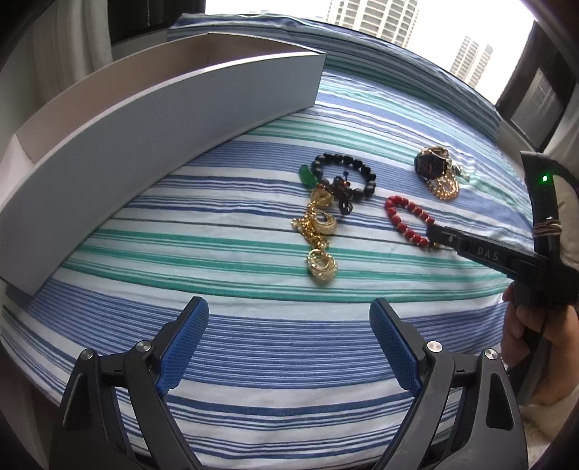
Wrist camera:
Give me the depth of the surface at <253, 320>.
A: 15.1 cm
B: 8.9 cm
A: 15.1 cm

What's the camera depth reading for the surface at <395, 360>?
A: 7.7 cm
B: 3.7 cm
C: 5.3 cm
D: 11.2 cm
A: 7.7 cm

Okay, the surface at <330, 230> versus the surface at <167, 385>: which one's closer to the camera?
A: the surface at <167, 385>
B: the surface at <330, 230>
A: the surface at <167, 385>

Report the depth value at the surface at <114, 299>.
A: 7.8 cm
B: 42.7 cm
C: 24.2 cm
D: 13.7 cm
D: 13.7 cm

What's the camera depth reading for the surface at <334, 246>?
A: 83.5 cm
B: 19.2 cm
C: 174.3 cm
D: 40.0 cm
B: 19.2 cm

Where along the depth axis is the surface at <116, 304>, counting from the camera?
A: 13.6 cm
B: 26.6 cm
A: 13.6 cm

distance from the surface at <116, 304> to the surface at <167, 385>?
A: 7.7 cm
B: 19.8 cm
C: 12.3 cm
C: 12.3 cm

